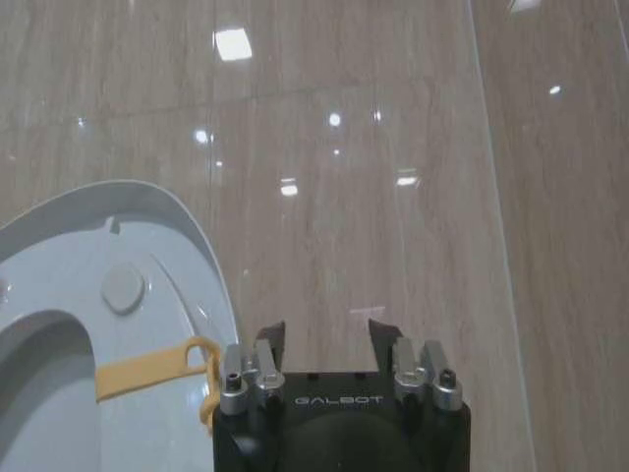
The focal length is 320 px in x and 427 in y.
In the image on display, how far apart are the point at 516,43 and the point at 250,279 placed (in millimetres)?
482

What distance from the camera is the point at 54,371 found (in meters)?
0.259

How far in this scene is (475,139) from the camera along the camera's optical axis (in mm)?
522

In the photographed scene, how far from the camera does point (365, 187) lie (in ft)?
1.722

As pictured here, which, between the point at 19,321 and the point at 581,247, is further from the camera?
the point at 581,247

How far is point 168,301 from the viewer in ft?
0.766

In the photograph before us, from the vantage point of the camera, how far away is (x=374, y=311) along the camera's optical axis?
479 mm

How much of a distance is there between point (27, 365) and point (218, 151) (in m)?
0.371

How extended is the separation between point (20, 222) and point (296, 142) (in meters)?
0.372

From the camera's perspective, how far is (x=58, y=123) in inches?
24.02

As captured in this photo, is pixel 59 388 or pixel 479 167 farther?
pixel 479 167

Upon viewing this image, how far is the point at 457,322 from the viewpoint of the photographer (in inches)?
17.95

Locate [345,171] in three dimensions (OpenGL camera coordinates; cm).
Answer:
(4.7, 8.5, -53.5)

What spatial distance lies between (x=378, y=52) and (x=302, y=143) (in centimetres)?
18.9

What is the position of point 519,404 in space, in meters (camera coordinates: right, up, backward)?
(0.268, -0.165, -0.418)

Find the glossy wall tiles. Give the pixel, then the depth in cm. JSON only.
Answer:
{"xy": [393, 147], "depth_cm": 53.5}

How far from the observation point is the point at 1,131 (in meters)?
0.618
